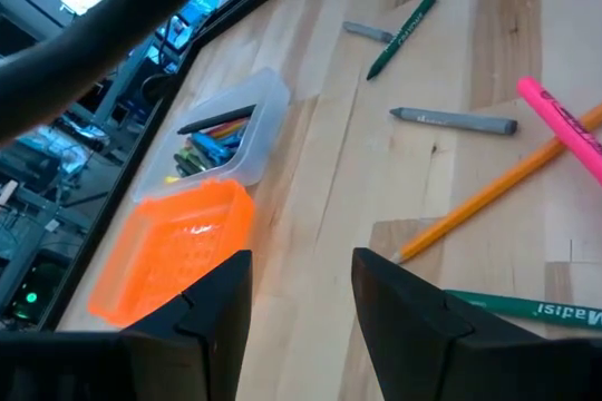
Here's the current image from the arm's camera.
Sweeping the pink highlighter at column 601, row 163 farther from the green marker at column 398, row 37: fingers go on which side of the pink highlighter at column 601, row 163, left or right, in the camera view?
Answer:
left
In a sideways sweep starting at the far left edge of the camera view, does the gripper line up with the orange pencil at column 547, row 150 before or after its current spot?
Answer:
after
If you widened the canvas to add room next to the green marker at column 398, row 37 on the side away from the orange pencil at column 547, row 150, which edge would you extend, right or left?
Answer:
left
Ranked by vertical place in the image, with rank 1 nearest the top edge, which of the green marker at column 398, row 37 or the orange pencil at column 547, row 150 has the higher-numbered rank?
Answer:
the orange pencil
